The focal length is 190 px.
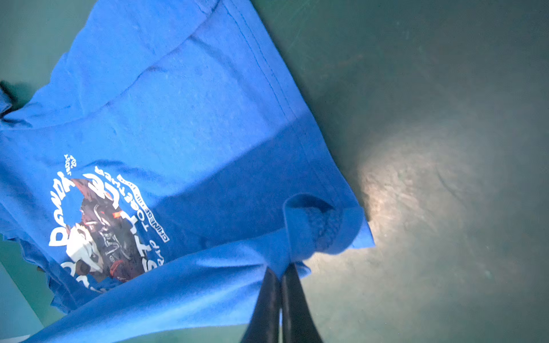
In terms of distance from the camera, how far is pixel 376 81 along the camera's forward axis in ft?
0.402

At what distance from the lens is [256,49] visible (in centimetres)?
14.1

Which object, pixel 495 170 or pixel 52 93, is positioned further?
pixel 52 93

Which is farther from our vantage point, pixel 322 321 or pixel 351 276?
pixel 322 321

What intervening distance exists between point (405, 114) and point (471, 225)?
3.17 inches

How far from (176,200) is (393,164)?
0.204 metres

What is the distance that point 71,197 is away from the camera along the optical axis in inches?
11.01

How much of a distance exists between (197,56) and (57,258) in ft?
1.395

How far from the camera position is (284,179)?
157mm

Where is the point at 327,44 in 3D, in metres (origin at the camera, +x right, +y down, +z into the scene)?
(0.035, -0.074, 0.127)

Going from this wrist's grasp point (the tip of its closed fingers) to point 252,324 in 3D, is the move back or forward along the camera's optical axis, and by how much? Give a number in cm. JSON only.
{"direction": "back", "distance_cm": 3.2}

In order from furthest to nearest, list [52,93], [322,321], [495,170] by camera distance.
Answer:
[52,93] → [322,321] → [495,170]

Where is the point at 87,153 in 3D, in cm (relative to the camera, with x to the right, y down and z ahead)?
(-23.6, -1.3, 24.2)

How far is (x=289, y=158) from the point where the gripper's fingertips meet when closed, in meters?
0.081

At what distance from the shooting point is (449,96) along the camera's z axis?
0.370ft

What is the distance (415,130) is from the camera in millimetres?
122

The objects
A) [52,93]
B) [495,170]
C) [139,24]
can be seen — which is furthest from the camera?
[52,93]

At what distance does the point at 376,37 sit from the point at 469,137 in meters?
0.079

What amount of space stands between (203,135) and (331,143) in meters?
0.111

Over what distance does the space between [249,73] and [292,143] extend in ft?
0.197

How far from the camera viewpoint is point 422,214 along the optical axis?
0.133 meters

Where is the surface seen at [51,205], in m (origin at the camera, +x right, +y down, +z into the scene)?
(-0.352, 0.061, 0.302)

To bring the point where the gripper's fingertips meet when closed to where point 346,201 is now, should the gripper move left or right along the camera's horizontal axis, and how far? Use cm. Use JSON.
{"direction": "right", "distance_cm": 5.5}

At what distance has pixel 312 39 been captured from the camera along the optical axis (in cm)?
12.9

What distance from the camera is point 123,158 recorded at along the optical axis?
0.220 m

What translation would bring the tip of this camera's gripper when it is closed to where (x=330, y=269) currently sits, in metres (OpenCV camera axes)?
(0.049, 0.035, 0.072)
